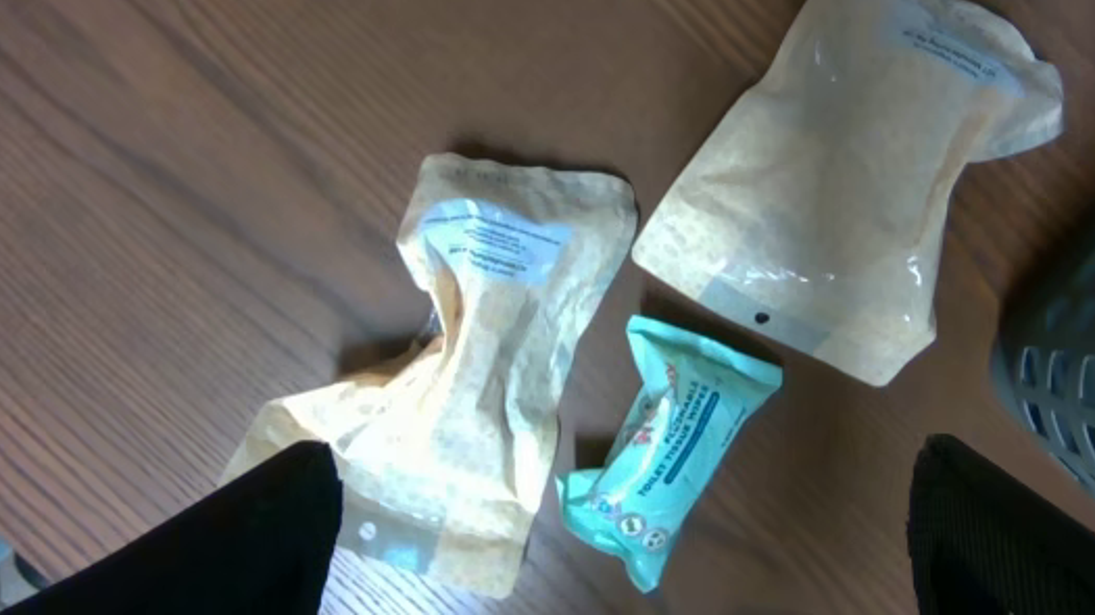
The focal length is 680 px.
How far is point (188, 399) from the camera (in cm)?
36.5
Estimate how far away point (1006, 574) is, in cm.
7.3
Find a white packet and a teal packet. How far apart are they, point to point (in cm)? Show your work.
White packet: pixel (906, 90), depth ≈ 32.6 cm
Teal packet: pixel (628, 501), depth ≈ 32.4 cm
Offset in the image plane ≈ 23.9 cm
Depth offset = 32.6 - 32.4 = 0.2 cm
Total distance = sqrt(offset in the image plane^2 + depth offset^2) = sqrt(23.9^2 + 0.2^2) = 23.9 cm
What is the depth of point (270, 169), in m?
0.368
